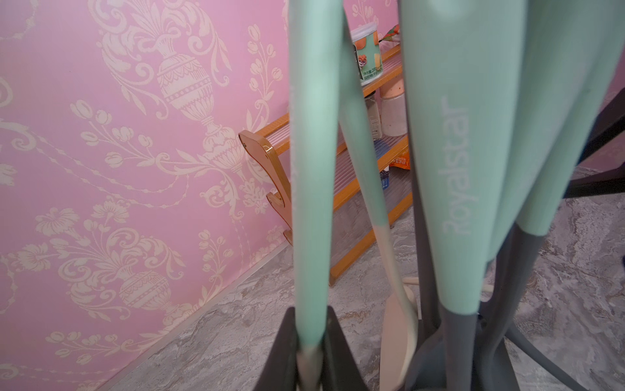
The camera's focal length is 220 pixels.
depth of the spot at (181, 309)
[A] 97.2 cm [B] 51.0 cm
B
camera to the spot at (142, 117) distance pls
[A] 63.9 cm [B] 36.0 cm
B
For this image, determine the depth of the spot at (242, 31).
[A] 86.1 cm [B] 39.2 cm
B
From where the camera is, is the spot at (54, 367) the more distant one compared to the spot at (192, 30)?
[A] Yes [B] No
A
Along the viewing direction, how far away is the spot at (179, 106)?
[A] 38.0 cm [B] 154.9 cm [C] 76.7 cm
A
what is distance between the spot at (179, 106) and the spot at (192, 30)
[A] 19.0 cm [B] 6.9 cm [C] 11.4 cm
C
